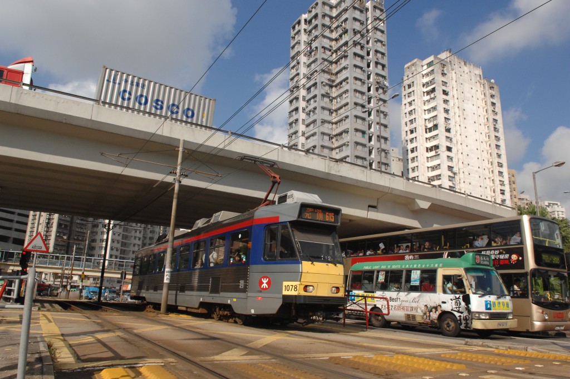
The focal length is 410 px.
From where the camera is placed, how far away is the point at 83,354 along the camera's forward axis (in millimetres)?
6332

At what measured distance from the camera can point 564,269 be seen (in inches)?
607

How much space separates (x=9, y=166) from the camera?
17.5 metres

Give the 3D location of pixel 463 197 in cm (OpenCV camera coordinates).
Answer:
(1175, 55, 2683)

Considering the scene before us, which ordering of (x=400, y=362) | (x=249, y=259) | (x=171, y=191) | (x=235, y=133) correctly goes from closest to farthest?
(x=400, y=362), (x=249, y=259), (x=235, y=133), (x=171, y=191)

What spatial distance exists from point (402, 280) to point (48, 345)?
12.1 metres

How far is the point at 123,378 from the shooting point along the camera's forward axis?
15.6 ft

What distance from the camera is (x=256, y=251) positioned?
38.7 ft

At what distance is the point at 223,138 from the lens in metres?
18.1

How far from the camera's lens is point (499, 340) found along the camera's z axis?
1272 centimetres

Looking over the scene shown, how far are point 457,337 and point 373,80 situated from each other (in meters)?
67.5

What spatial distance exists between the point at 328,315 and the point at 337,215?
2872mm

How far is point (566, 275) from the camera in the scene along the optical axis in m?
15.6

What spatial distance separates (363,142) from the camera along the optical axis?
69.8m

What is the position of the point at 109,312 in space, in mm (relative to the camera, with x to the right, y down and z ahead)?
(-7088, 4981, 16500)

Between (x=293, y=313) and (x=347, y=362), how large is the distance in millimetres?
4466

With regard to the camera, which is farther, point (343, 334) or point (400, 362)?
point (343, 334)

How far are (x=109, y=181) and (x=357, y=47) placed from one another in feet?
205

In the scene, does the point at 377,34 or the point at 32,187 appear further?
the point at 377,34

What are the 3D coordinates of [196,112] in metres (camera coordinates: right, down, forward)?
(-4.92, -4.32, 22.73)

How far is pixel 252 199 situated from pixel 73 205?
12.7 metres

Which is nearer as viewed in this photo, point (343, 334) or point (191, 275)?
point (343, 334)

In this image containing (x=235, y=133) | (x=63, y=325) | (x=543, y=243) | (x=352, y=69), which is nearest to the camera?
(x=63, y=325)
